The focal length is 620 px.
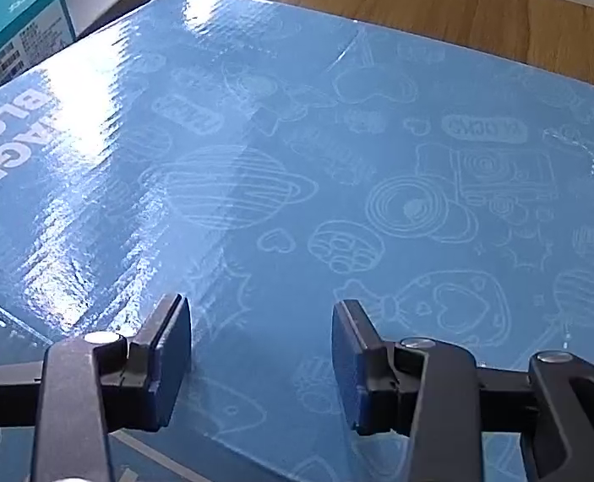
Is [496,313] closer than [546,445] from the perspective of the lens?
No

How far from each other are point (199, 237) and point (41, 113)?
3.73 inches

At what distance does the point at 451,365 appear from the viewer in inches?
3.59

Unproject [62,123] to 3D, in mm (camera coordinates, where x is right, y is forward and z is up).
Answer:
(-89, 223, 43)

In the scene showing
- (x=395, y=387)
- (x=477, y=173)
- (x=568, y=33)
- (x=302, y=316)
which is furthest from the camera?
(x=568, y=33)

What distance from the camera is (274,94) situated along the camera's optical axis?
26.2 cm

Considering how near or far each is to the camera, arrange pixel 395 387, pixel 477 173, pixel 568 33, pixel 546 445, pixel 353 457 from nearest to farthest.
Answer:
pixel 546 445
pixel 395 387
pixel 353 457
pixel 477 173
pixel 568 33

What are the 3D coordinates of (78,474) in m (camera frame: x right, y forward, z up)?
(-0.023, 0.062, -0.026)

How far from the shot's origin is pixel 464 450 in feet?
0.230

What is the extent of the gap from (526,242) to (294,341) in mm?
104

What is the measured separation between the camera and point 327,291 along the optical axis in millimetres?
175

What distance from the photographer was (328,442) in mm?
136

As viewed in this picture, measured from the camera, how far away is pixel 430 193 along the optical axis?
0.758 feet

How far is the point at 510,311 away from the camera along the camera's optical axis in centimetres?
19.7

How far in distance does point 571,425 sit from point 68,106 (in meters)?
0.215

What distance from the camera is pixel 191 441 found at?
0.134 m

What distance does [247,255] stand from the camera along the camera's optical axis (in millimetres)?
181

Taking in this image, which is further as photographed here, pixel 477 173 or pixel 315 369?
pixel 477 173

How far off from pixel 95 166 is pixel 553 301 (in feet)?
0.535

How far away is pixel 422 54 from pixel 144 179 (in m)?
0.164

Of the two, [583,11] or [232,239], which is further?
[583,11]

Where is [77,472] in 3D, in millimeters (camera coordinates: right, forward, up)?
(-23, 62, -26)
